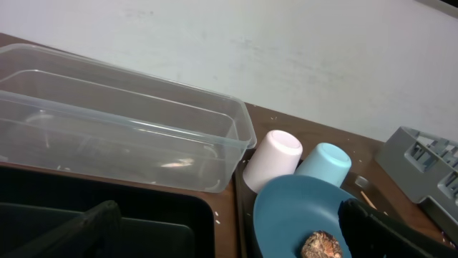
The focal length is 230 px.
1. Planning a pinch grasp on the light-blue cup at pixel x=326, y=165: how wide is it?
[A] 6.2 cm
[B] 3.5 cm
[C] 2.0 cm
[A] 6.2 cm
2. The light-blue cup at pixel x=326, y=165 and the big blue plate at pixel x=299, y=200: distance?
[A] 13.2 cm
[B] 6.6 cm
[B] 6.6 cm
